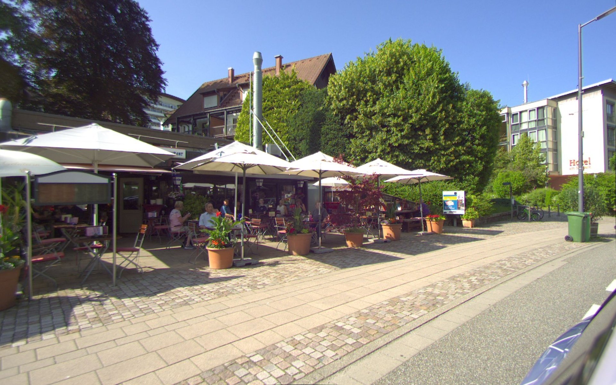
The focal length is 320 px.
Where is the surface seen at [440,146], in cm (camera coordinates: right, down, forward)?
(708, -214, 1656)

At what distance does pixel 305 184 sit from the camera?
652 inches

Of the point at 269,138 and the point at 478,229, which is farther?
the point at 269,138

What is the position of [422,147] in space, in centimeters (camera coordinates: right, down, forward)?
(649, -216, 1742)

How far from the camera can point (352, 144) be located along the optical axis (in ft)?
60.3

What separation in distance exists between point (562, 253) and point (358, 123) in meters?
12.1

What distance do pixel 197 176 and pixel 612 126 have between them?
50.5 meters

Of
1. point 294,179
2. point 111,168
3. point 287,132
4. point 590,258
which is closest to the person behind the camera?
point 590,258

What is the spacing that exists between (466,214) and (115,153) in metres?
13.7

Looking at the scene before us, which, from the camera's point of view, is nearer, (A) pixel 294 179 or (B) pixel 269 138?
(A) pixel 294 179

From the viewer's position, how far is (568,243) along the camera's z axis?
9058mm

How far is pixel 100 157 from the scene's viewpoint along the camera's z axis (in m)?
8.53

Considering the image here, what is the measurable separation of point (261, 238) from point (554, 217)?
19561 mm

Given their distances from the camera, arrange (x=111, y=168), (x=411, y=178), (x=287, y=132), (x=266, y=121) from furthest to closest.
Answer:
(x=287, y=132)
(x=266, y=121)
(x=411, y=178)
(x=111, y=168)

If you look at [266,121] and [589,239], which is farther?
[266,121]

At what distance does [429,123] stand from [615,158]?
3060 cm

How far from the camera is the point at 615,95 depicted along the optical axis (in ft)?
130

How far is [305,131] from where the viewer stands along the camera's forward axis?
774 inches

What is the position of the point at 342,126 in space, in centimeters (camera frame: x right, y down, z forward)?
(229, -357, 1889)

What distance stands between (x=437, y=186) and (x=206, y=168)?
12572 mm

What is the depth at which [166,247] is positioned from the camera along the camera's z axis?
8.84 meters

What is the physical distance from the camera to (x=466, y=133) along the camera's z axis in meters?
17.6

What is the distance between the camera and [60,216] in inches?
350
